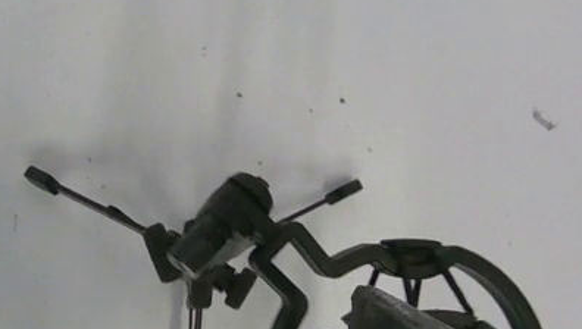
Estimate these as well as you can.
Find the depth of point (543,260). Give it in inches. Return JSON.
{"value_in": 16.6}

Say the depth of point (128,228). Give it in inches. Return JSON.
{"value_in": 13.9}

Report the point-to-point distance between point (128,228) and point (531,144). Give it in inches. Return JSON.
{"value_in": 10.4}

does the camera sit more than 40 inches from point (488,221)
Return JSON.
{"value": false}

